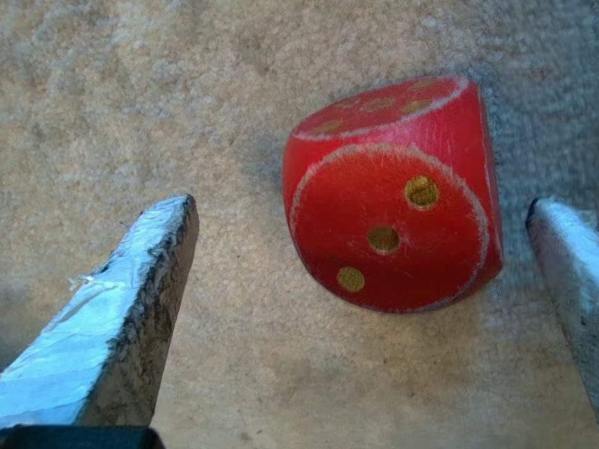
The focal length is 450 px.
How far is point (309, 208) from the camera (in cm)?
10.6
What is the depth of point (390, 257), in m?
0.106
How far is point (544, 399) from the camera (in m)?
0.184
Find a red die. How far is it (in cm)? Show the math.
Pixel: (391, 182)
Opposite edges: (286, 218), (495, 181)
Size in pixels = sqrt((495 - 286)^2 + (218 - 181)^2) = 212 px
Real size ≈ 5.0 cm
Depth = focal length * real size / size in pixels = 450 * 5.0 / 212 = 10.6 cm
